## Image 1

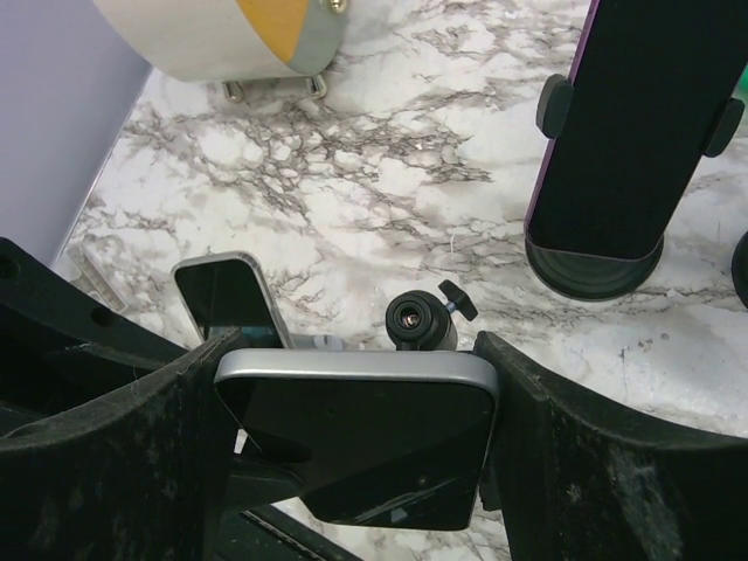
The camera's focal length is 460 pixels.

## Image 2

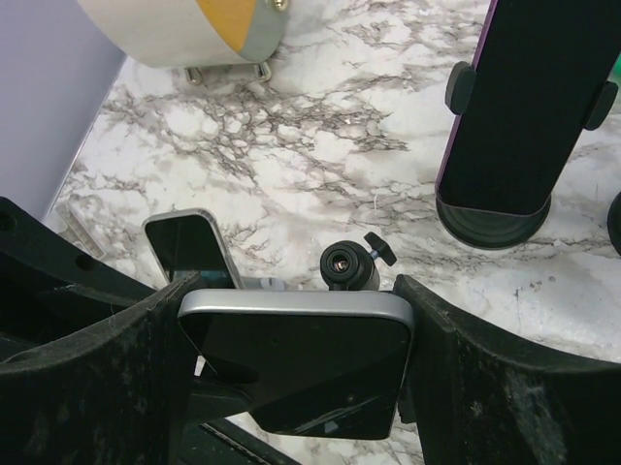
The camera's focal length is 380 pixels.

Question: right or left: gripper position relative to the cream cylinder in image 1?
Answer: Right.

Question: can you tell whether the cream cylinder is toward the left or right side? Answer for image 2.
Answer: Left.

